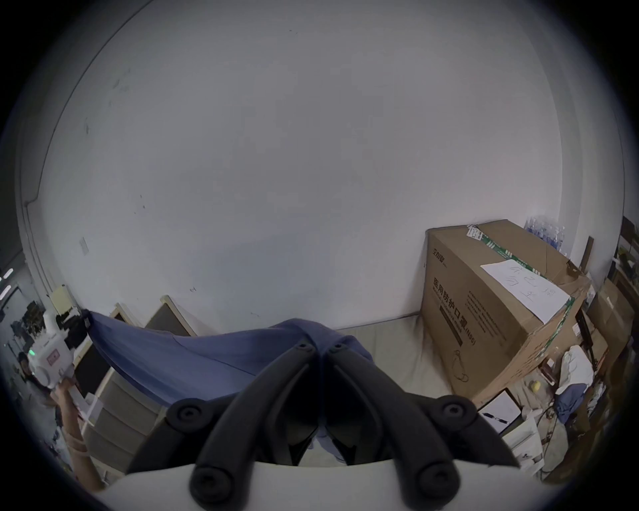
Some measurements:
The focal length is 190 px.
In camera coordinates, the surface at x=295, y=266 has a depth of 85 centimetres.
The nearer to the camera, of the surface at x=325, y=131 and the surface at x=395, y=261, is the surface at x=325, y=131.
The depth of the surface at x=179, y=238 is 78 centimetres.
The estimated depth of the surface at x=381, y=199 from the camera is 70 centimetres.
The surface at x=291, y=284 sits 89 centimetres from the camera.
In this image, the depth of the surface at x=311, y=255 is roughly 82 centimetres.
